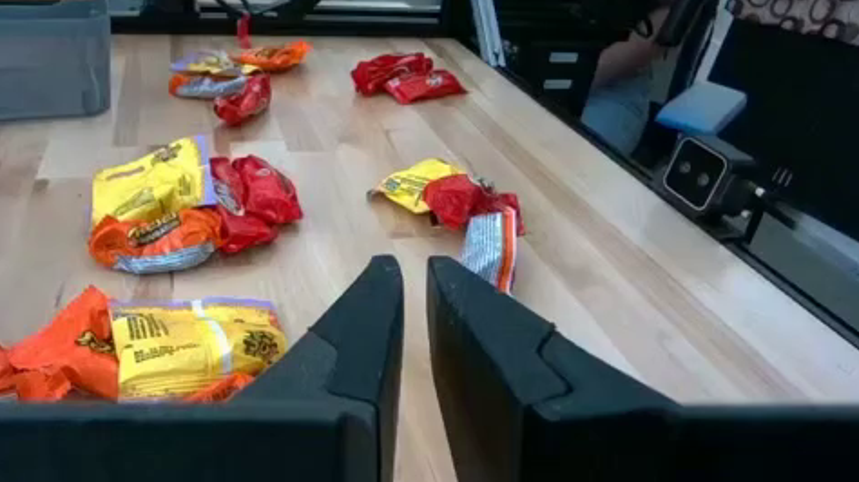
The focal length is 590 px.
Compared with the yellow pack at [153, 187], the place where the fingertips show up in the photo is lower.
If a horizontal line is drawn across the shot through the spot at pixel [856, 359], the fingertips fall above it.
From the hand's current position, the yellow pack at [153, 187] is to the left.
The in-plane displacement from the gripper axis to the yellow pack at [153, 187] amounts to 13.6 cm to the left and 6.9 cm down.
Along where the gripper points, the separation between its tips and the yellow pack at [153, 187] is 23.0 cm.
